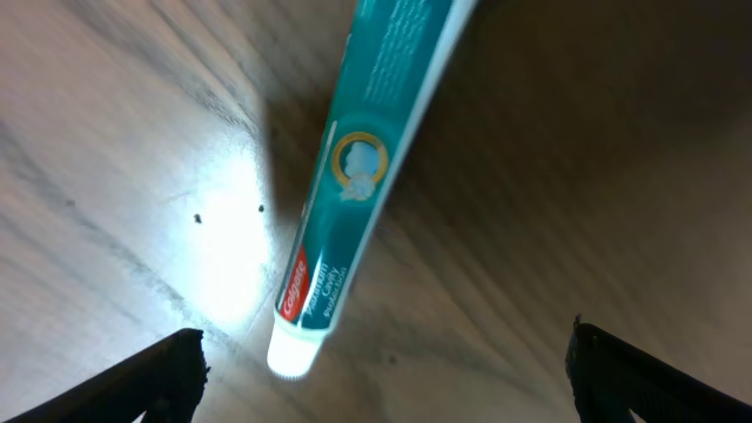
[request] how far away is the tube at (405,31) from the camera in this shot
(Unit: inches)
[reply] approximately 3.7 inches
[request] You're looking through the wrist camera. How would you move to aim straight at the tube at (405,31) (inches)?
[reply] 0.3 inches to the right, 2.8 inches up
